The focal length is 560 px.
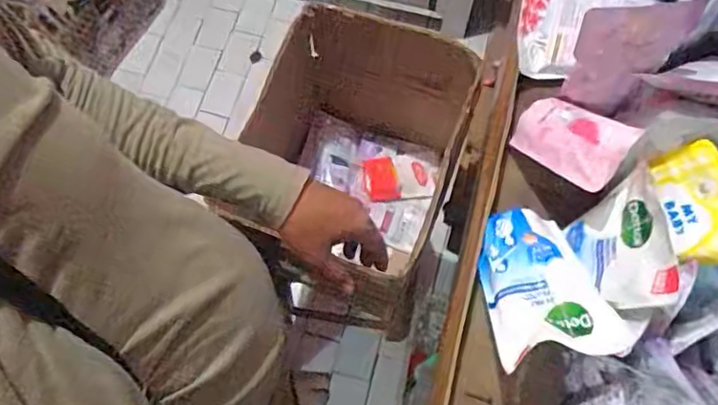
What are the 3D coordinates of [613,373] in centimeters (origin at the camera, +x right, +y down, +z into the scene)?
(25.3, 16.9, 55.3)

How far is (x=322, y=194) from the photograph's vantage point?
19.76 inches

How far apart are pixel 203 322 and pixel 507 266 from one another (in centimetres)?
34.6

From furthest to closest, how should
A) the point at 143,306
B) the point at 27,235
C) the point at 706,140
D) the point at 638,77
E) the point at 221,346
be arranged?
the point at 638,77 > the point at 706,140 > the point at 221,346 > the point at 143,306 > the point at 27,235

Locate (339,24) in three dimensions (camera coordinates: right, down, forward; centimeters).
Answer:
(-3.0, -27.3, 85.3)

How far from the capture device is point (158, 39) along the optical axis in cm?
173.4

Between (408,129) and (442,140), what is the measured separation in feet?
0.227

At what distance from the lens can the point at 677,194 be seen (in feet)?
1.865

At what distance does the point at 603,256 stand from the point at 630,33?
238 mm

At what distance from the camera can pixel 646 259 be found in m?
0.524

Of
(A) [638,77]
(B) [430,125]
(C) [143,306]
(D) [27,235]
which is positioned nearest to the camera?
(D) [27,235]

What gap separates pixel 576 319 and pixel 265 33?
142.6 cm

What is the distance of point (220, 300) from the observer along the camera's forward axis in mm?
400

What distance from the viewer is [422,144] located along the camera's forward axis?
1.042m

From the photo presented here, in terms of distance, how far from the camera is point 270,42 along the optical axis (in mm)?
1718

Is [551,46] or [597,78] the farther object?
[551,46]

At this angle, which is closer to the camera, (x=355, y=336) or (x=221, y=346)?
(x=221, y=346)

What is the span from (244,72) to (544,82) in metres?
1.175

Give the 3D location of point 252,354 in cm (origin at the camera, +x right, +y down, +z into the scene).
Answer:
(-8.5, 12.1, 44.3)

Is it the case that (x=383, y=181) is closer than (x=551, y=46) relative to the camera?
No

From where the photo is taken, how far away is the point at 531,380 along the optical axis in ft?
2.083

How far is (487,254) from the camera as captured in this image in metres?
0.627

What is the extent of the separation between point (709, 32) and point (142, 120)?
0.746 metres
